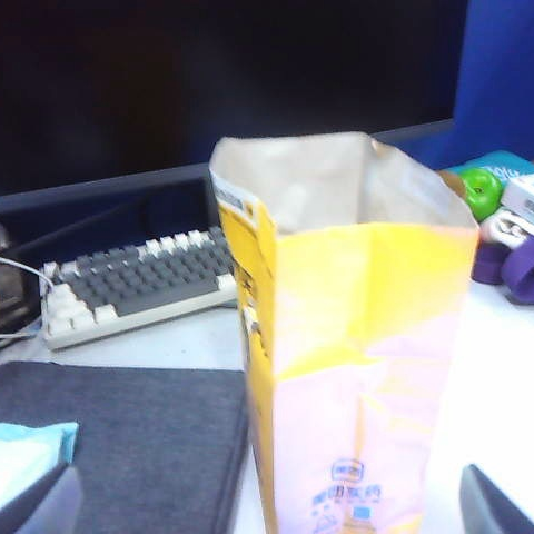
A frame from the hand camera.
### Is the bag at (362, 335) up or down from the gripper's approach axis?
down

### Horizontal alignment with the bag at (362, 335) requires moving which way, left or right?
right

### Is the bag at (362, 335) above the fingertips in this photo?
yes

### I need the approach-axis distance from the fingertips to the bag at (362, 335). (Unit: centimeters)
13.9

